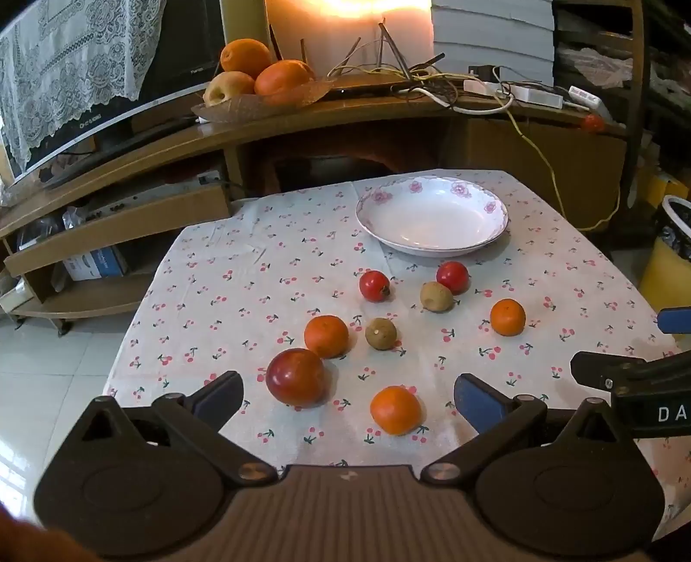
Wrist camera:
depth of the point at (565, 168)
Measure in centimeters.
Roughly 51.7 centimeters
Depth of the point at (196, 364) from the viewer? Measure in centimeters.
Roughly 26.5 centimeters
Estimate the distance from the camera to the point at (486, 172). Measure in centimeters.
Roughly 51.4 centimeters
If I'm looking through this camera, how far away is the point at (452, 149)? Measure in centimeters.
Roughly 58.4 centimeters
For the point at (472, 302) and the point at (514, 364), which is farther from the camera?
The point at (472, 302)
